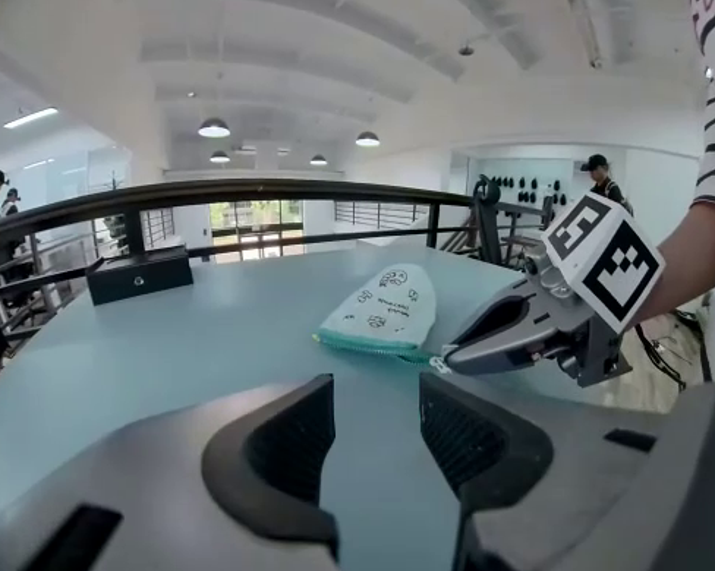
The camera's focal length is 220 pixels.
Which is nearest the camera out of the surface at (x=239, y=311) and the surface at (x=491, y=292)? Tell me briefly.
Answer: The surface at (x=239, y=311) is closer.
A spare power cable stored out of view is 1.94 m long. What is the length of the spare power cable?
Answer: 1.94 m
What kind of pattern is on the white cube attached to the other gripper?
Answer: Black-and-white square marker patterns
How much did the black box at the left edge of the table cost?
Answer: The photo doesn't show what the black box cost, so I can't tell.
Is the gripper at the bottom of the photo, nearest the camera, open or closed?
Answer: Open
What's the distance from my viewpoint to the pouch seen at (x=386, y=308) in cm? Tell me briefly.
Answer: I'd estimate 29.9 centimetres.
